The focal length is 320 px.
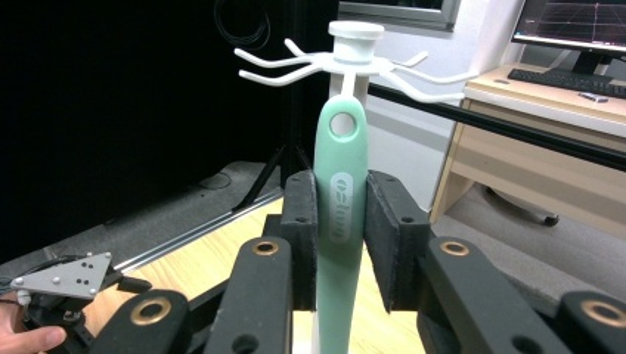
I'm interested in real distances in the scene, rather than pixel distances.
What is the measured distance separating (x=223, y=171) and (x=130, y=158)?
67.7cm

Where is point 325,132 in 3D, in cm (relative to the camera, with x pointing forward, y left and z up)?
(9.6, -0.4, 1.3)

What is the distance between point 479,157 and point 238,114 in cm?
119.7

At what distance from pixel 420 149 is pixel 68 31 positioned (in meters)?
1.452

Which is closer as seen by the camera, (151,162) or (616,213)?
(616,213)

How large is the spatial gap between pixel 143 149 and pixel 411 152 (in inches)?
48.96

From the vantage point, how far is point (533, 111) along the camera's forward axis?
1163 millimetres

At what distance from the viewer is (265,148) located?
197.1cm

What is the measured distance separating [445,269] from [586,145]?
107.1cm

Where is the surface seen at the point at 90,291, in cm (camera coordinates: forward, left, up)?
(33.4, 23.2, -12.0)

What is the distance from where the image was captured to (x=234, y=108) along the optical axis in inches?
65.81

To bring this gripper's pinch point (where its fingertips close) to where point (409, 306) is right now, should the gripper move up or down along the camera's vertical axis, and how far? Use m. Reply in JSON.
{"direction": "down", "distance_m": 0.026}

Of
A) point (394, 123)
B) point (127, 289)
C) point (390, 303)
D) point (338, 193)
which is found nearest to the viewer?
point (390, 303)

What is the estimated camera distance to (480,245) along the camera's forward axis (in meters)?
1.607

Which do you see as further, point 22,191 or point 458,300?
point 22,191

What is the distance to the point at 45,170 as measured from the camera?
113.6cm

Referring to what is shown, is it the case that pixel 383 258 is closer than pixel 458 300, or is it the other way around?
pixel 458 300

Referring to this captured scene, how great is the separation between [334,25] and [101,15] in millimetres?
1262

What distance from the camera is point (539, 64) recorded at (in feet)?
5.756

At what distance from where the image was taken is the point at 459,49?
1279 millimetres

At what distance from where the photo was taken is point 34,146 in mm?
1083

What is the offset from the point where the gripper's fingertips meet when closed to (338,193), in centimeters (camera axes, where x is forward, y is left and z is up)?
(-1.0, 0.0, 0.1)

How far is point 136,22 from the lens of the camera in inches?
45.42

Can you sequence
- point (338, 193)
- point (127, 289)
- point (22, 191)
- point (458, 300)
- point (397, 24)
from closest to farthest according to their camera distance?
point (458, 300) < point (338, 193) < point (127, 289) < point (22, 191) < point (397, 24)

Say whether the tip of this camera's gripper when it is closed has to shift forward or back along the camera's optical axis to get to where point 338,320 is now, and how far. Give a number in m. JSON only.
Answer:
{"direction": "forward", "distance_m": 0.027}

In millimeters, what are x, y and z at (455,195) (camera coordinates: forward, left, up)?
(1822, -814, -107)

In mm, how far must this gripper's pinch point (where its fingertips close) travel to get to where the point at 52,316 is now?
387
